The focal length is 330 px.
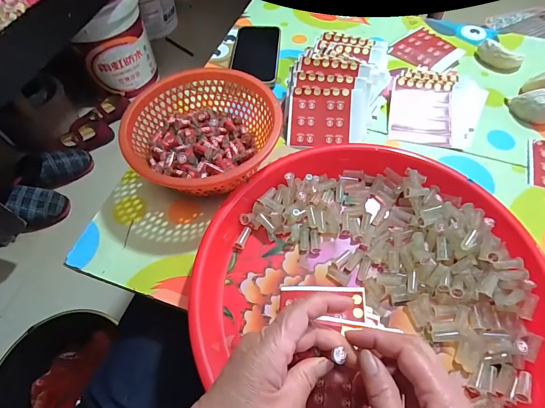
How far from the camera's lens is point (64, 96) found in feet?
3.910

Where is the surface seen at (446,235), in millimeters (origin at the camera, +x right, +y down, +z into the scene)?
(178, 32, 340)

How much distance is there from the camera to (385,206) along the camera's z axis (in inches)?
15.05

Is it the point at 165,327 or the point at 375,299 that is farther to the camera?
the point at 165,327

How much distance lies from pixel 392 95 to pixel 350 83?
0.232 ft

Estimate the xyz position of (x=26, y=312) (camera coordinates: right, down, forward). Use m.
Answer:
(-0.704, 0.309, 0.947)

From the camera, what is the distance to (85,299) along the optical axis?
111.1cm

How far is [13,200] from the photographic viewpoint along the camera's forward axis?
0.948m

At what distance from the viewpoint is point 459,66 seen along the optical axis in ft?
1.718

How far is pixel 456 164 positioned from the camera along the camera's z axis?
424 mm

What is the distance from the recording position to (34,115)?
107.7 cm

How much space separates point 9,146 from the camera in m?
1.031

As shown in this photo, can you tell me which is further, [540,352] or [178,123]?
[178,123]

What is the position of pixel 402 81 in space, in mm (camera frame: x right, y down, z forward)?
(186, -176, 476)

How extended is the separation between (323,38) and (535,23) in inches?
26.07

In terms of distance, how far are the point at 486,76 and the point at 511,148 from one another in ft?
0.476

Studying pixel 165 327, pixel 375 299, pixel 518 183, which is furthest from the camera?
pixel 518 183

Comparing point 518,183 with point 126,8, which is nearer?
point 518,183

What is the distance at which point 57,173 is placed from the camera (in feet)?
3.387

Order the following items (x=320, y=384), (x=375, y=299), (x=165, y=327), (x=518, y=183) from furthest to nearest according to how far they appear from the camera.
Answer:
1. (x=518, y=183)
2. (x=165, y=327)
3. (x=375, y=299)
4. (x=320, y=384)

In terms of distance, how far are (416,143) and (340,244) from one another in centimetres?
19.0

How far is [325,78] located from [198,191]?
0.233 metres

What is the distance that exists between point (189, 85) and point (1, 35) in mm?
539
